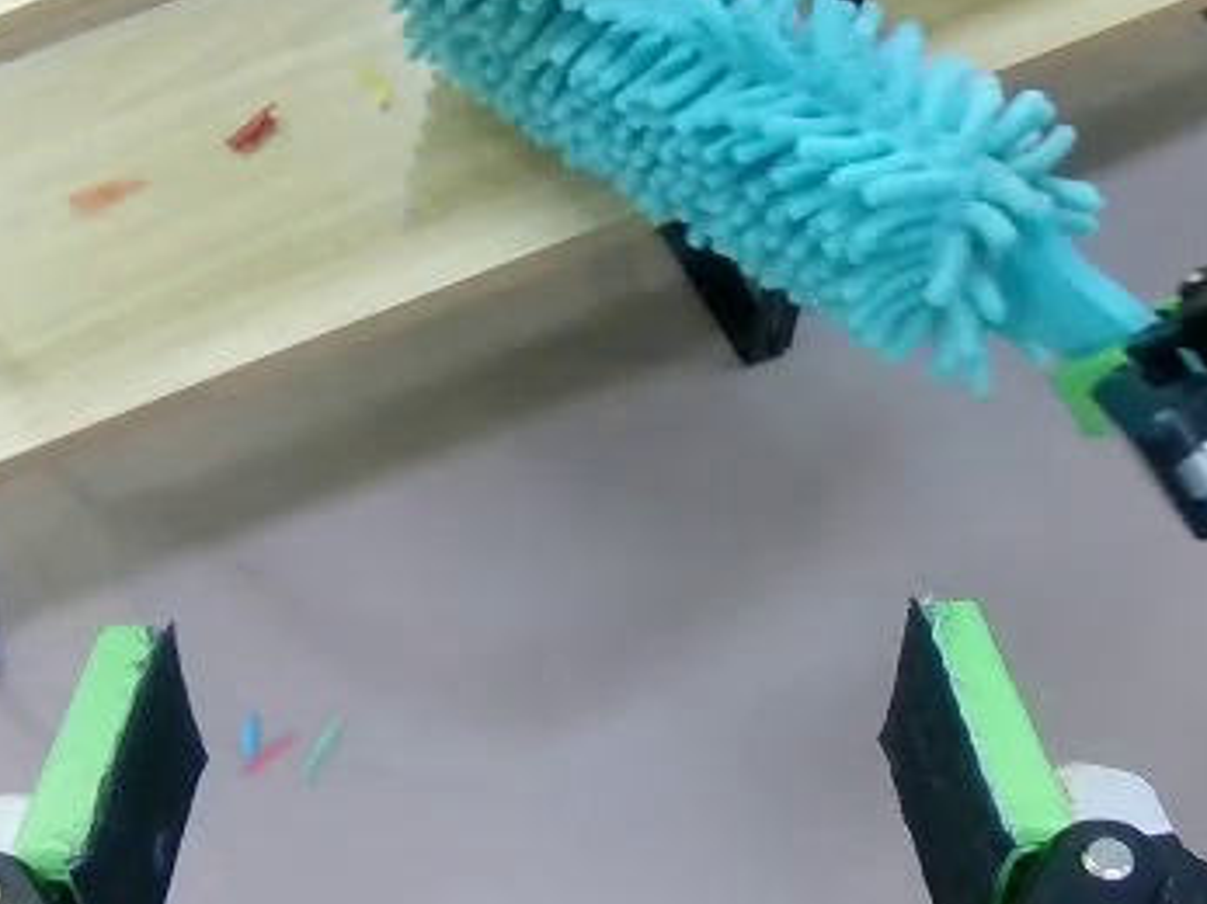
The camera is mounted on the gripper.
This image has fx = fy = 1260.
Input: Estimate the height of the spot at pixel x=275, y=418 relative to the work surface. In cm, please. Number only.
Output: 0.0
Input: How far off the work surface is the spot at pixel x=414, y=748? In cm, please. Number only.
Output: 0.0
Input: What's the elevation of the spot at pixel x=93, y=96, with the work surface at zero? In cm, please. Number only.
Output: 15.5
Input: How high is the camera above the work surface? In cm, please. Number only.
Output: 54.4
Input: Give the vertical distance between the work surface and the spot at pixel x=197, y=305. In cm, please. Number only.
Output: 15.8
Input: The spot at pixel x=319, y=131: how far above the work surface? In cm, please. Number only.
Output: 15.7
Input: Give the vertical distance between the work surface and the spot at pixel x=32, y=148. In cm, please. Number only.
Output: 15.6
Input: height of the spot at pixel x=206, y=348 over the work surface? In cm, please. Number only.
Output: 15.9
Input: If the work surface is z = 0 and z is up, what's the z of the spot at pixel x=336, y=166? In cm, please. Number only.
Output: 15.7
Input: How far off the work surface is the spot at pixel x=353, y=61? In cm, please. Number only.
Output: 15.5
